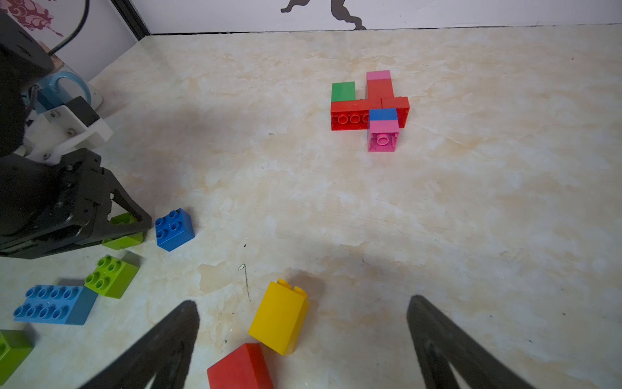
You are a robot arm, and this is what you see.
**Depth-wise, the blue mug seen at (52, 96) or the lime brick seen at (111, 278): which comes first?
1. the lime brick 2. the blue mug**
1. the lime brick

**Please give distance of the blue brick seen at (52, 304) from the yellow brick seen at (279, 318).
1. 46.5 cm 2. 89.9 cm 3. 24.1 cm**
3. 24.1 cm

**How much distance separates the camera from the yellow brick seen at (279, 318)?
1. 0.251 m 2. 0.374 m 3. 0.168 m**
3. 0.168 m

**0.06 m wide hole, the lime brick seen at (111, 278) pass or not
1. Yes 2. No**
1. Yes

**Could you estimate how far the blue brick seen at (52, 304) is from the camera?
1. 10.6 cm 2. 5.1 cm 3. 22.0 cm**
3. 22.0 cm

